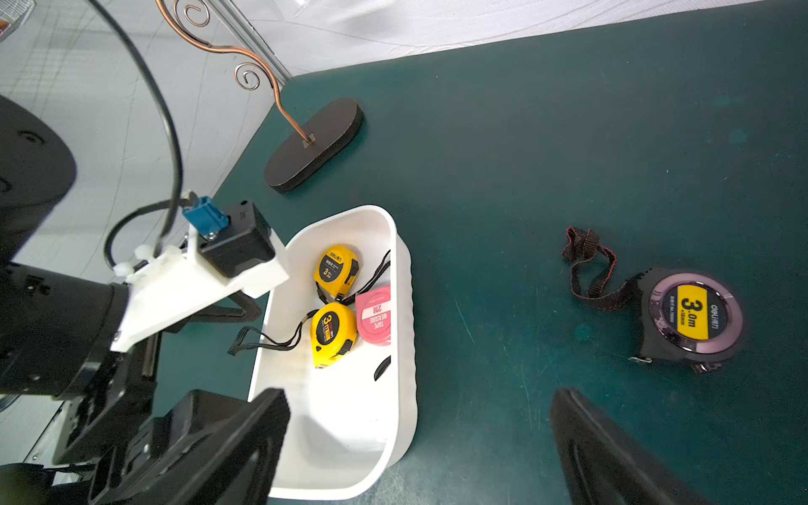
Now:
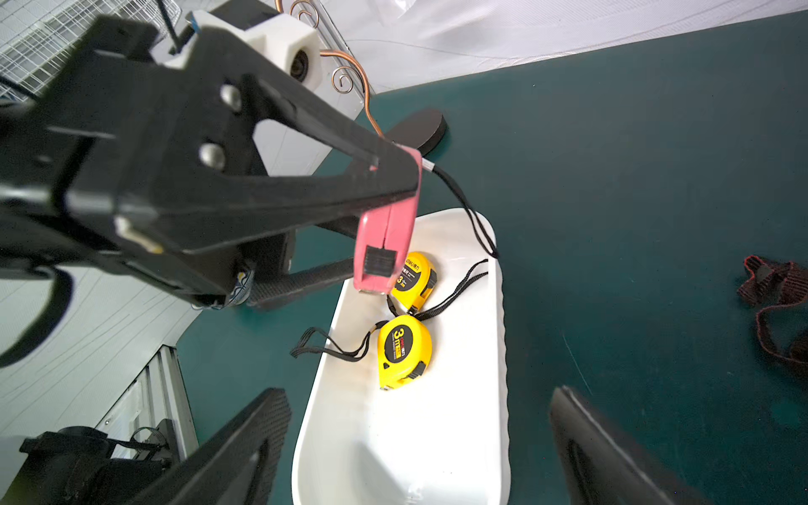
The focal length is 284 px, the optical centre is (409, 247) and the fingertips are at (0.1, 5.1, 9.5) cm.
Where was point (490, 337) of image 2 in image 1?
[394, 313]
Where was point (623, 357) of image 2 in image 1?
[493, 311]
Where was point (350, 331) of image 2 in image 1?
[282, 325]
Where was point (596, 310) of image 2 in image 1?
[478, 277]
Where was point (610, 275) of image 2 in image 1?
[488, 248]
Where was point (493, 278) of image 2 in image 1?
[393, 266]
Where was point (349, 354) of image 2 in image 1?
[282, 344]
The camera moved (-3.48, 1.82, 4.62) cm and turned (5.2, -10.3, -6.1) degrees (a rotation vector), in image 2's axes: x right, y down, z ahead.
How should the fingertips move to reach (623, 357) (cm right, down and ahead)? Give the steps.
Match in image 1: (493, 311)
Lens distortion: small
Corrected for the turn = (493, 311) rotated by (-5.2, 10.3, 6.1) degrees = (546, 357)
Parallax in x = 546 - 623 = -77 px
Pixels from centre = 546 - 409 = 137 px
Depth = (focal length * move right - pixels from centre * move ahead) / parallax = (284 * (-3.48) - 137 * 4.62) / (-77) = (-988.32 - 632.94) / (-77) = -1621.26 / (-77) = 21.1 cm
Right of the camera ~ 15.9 cm
Down from the camera ~ 7.7 cm
Offset = (right, down, depth) - fingertips = (15.9, 7.7, 21.1) - (0.1, 5.1, 9.5) = (15.8, 2.6, 11.6) cm
Between the fingers? no
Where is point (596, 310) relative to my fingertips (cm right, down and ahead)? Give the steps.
Match in image 1: (478, 277)
Lens distortion: small
Corrected for the turn = (478, 277) rotated by (-5.2, 10.3, 6.1) degrees = (531, 317)
Parallax in x = 531 - 596 = -65 px
Pixels from centre = 531 - 409 = 122 px
Depth = (focal length * move right - pixels from centre * move ahead) / parallax = (284 * (-3.48) - 122 * 4.62) / (-65) = (-988.32 - 563.64) / (-65) = -1551.96 / (-65) = 23.9 cm
Right of the camera ~ 15.7 cm
Down from the camera ~ 4.9 cm
Offset = (right, down, depth) - fingertips = (15.7, 4.9, 23.9) - (0.1, 5.1, 9.5) = (15.6, -0.2, 14.4) cm
Between the fingers? no
